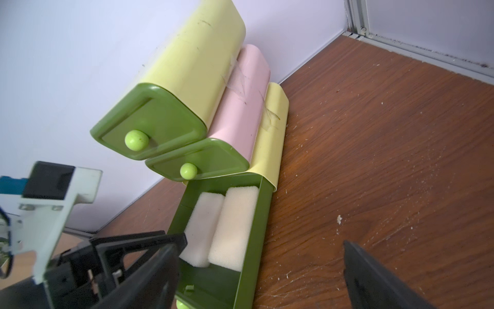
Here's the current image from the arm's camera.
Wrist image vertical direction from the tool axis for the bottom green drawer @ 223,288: Down.
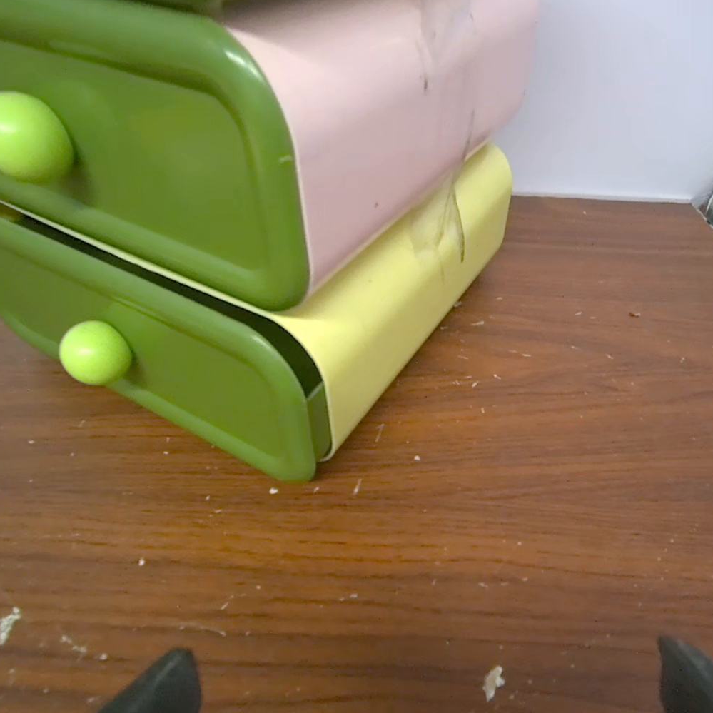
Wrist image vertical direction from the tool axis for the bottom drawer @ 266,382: Up.
